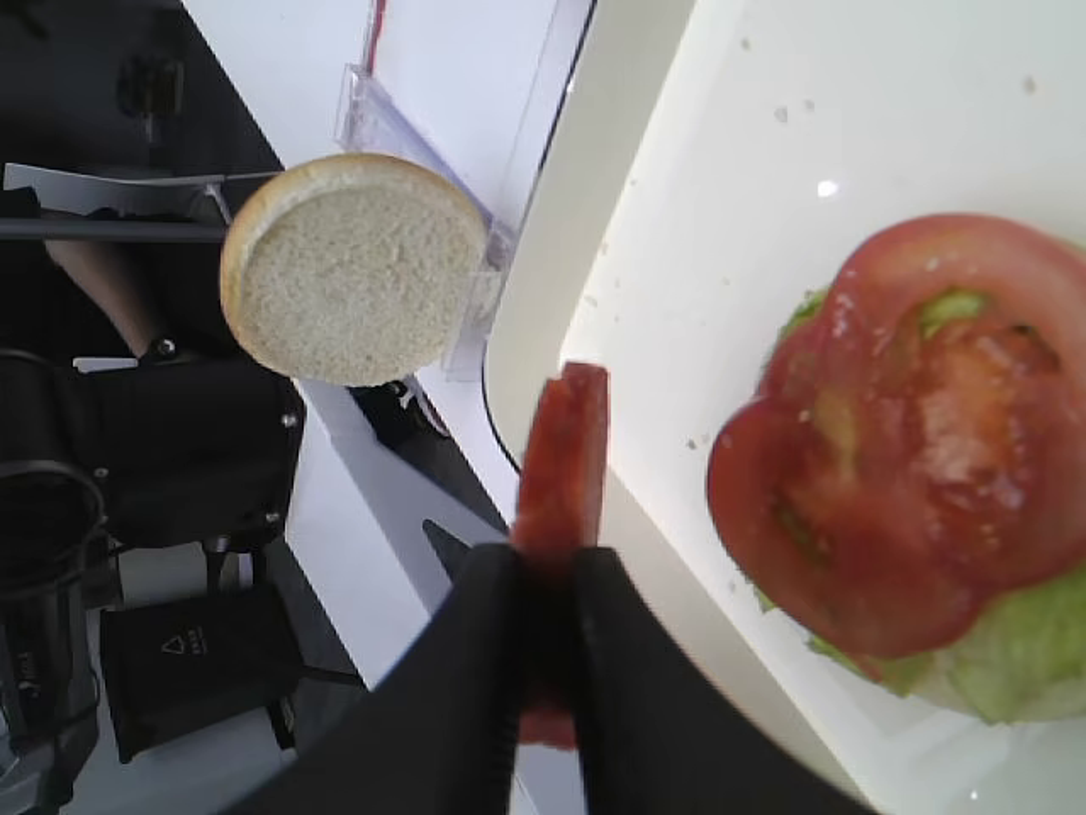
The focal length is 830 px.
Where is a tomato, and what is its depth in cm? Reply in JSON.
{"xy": [895, 483], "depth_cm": 14.9}
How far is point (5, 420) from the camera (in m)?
0.356
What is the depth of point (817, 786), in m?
0.064
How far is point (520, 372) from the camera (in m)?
0.269
